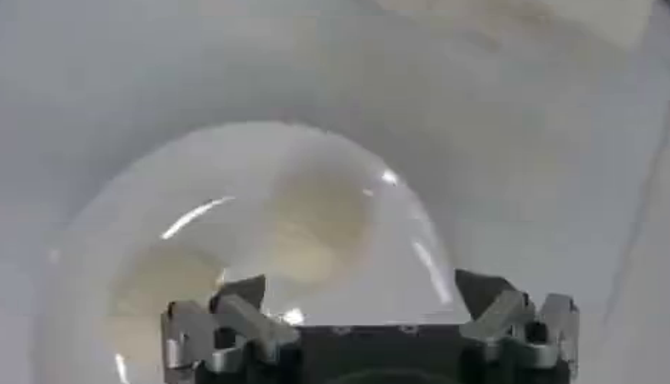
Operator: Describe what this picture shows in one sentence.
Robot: A dark gripper with open jaws is in front of a shiny, see-through rounded cover with blurry pale, roundish items beneath it, on a light grey surface.
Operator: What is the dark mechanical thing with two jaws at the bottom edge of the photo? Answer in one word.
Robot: Gripper
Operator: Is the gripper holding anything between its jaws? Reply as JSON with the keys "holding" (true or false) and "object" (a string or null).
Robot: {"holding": false, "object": null}
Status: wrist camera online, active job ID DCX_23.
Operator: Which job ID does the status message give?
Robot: DCX_23
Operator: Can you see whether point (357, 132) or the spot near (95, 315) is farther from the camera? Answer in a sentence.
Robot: I think point (357, 132).
